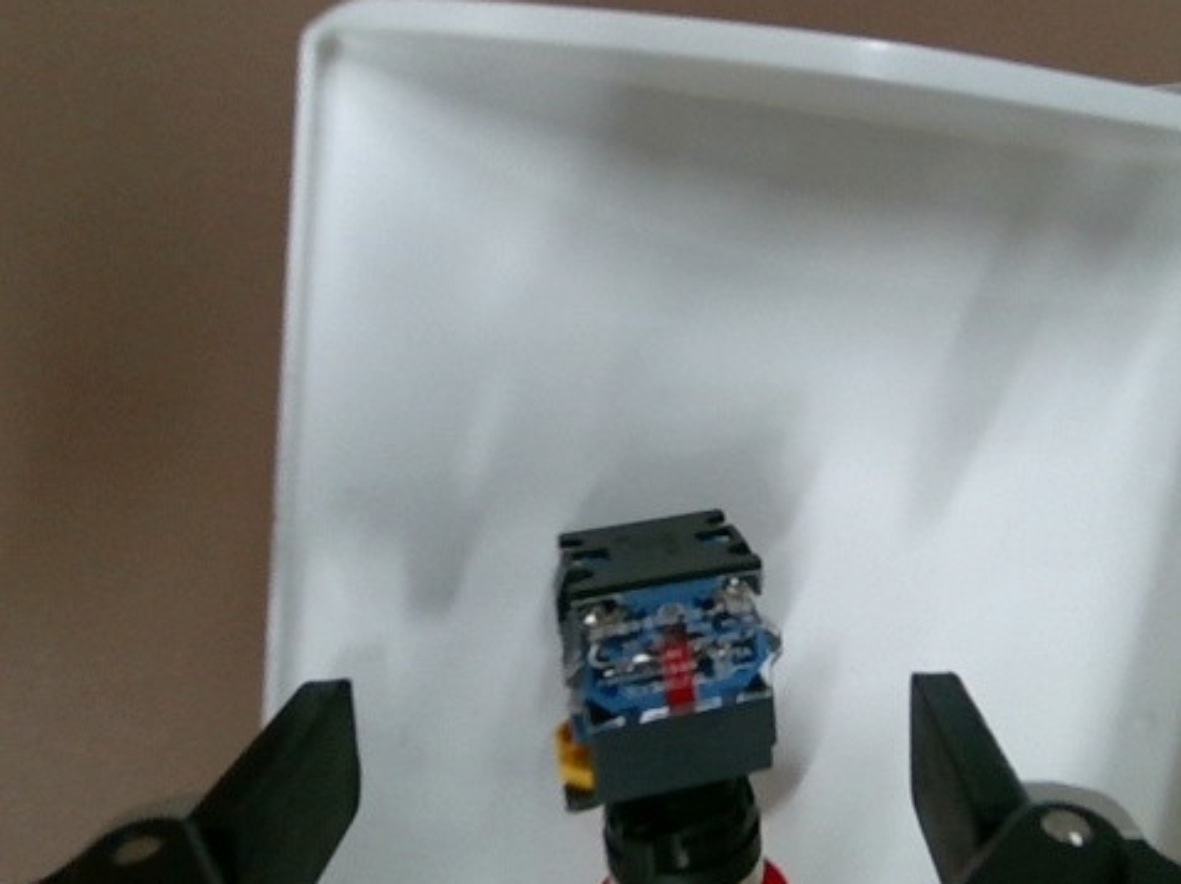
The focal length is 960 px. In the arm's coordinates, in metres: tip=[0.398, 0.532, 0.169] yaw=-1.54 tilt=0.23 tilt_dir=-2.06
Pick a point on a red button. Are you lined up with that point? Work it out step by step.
Red button: pixel (670, 700)
Going straight down, the gripper lands at: (634, 694)
Offset right in the image ≈ 0.006 m
Offset up in the image ≈ 0.001 m
Image right, in the arm's axes = (cos(yaw), sin(yaw)) = (cos(-1.54), sin(-1.54)) = (0.031, -1.000)
Image up, in the arm's axes = (-sin(yaw), cos(yaw)) = (1.000, 0.031)
Move = offset right · image right + offset up · image up = 0.006 · (0.031, -1.000) + 0.001 · (1.000, 0.031) = (0.001, -0.006) m
Target = tip + move = (0.398, 0.532) + (0.001, -0.006) = (0.399, 0.526) m
Distance to move = √(0.001² + (-0.006)²) = 0.006 m
Lined up (within 0.02 m)? 0.006 < 0.02, so yes
